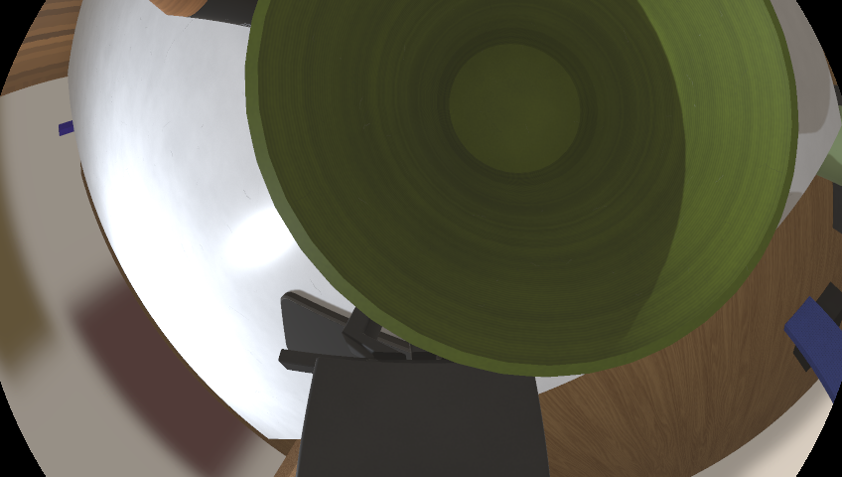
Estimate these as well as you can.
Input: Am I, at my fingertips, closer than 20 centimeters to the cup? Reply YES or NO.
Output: YES
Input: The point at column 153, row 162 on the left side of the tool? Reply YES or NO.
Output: YES
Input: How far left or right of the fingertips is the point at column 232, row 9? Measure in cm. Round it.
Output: Should be 9 centimeters left.
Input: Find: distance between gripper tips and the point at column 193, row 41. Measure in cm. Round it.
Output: My estimate: 24 centimeters.
